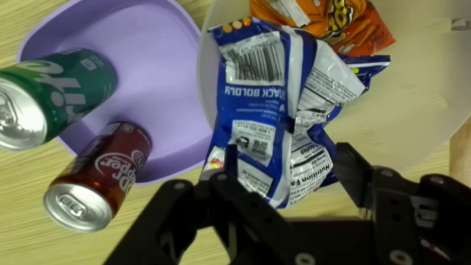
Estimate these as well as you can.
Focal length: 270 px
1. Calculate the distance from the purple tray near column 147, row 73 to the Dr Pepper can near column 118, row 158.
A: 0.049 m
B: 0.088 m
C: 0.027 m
B
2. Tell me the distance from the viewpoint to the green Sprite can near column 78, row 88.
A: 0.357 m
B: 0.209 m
B
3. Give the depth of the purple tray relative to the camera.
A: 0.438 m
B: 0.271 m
B
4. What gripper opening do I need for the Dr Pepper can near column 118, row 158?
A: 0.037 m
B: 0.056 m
B
